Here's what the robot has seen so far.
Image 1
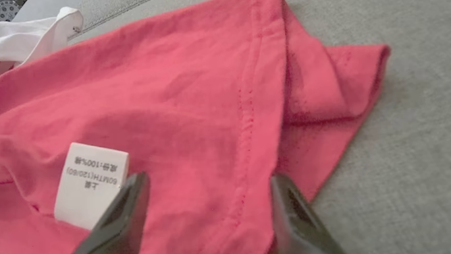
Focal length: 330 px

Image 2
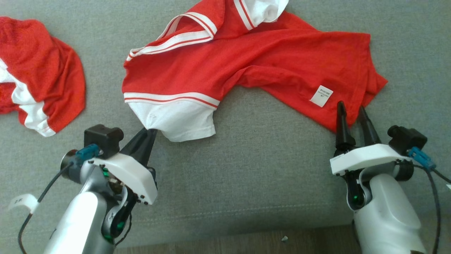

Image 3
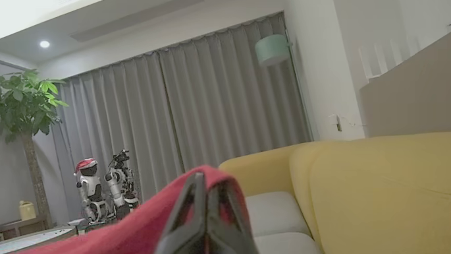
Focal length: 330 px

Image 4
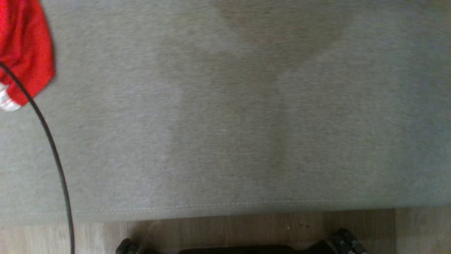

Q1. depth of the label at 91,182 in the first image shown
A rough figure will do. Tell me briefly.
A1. 118 mm, roughly.

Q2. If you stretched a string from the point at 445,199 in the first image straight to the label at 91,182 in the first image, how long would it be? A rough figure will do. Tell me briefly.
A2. About 116 mm apart.

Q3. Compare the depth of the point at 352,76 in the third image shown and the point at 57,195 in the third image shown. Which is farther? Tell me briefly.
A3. It would be the point at 57,195 in the third image shown.

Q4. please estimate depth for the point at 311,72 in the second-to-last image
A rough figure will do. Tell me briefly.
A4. 2593 mm, roughly.

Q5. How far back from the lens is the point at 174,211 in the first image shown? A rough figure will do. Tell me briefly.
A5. 108 mm or so.

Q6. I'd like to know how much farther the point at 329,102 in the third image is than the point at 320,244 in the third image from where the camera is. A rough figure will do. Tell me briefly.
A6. I'd say 928 mm.

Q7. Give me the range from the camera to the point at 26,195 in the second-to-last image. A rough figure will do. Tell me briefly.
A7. 3157 mm from the camera.

